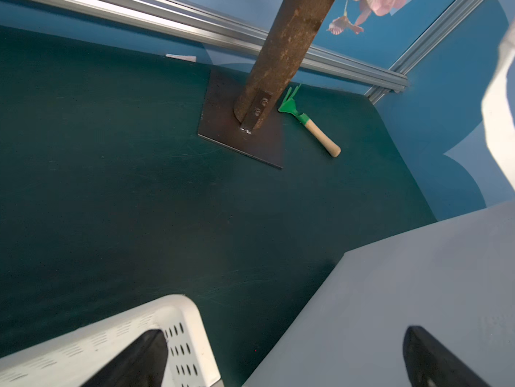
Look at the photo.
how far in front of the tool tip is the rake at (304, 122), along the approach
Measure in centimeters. 41.5 cm
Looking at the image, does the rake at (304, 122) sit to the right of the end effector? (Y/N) Y
